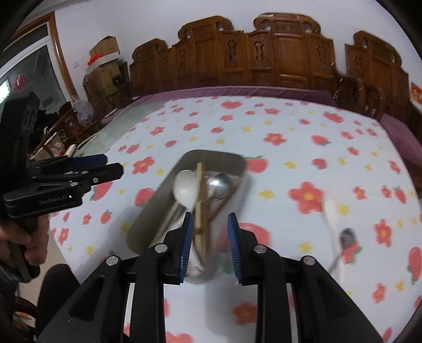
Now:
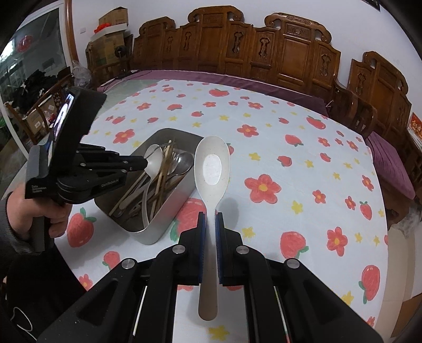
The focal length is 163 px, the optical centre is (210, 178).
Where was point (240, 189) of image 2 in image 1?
[287, 203]
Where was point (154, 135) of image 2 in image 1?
[181, 160]
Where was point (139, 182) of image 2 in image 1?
[174, 215]
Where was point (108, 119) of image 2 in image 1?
[121, 150]
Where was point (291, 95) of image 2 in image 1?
[299, 93]
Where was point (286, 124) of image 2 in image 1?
[307, 125]
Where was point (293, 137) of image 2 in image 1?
[319, 137]
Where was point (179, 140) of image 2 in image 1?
[209, 161]
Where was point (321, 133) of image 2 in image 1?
[341, 127]
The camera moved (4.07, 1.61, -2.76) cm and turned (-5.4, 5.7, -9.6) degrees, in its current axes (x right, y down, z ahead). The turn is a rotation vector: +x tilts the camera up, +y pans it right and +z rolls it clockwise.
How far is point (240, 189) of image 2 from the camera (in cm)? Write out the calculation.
In image 1: (287, 203)
Lens distortion: too large to triangulate
Estimated depth: about 28.8 cm
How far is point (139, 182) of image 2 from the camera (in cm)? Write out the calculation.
In image 1: (174, 215)
Lens distortion: too large to triangulate
Estimated depth: about 29.5 cm
